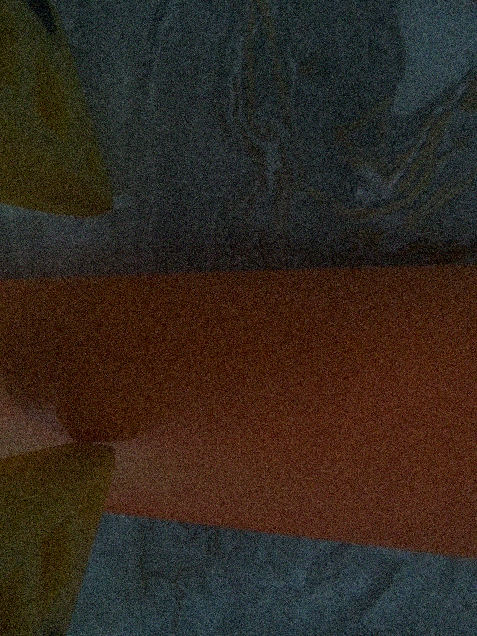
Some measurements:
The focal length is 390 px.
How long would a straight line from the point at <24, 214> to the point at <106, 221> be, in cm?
about 2.4 cm
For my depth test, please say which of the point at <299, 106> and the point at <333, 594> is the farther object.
the point at <333, 594>
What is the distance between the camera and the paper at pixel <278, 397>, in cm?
about 8.1 cm
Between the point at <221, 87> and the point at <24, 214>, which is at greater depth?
the point at <24, 214>
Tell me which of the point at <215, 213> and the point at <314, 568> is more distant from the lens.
the point at <314, 568>
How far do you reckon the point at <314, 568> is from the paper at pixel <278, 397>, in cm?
about 9.6 cm
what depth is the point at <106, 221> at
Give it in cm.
about 10.0 cm
